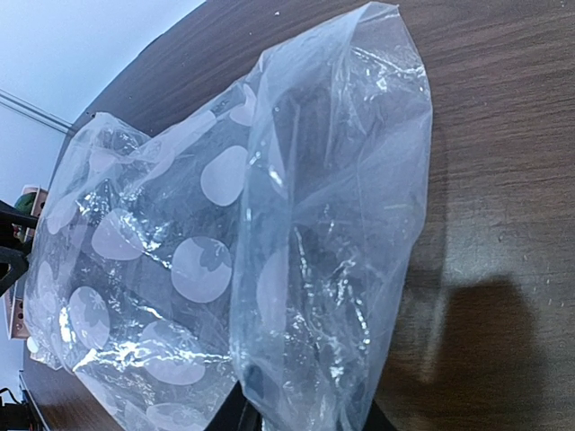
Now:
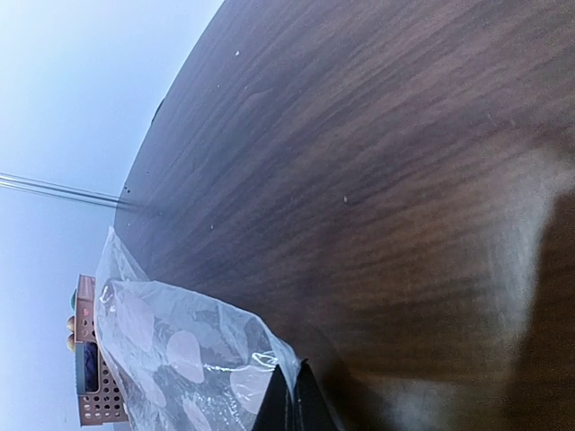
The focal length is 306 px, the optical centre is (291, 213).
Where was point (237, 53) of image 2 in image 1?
[276, 13]
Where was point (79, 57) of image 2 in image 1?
out of view
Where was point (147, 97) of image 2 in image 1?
[144, 29]
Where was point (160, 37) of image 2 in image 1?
out of view
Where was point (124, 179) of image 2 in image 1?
[85, 105]
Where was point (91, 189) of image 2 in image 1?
[46, 109]
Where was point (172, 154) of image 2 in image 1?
[175, 81]
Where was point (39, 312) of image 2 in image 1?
out of view
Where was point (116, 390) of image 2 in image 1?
hidden
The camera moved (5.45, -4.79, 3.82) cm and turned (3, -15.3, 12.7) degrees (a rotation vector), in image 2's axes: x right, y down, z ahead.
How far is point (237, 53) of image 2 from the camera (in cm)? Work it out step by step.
Same point in image 1: (276, 13)
Lens distortion: too large to triangulate
Estimated depth ≈ 21.3 cm
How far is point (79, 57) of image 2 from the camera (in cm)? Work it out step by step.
Same point in image 1: out of view, so can't triangulate
Estimated depth ≈ 37.2 cm
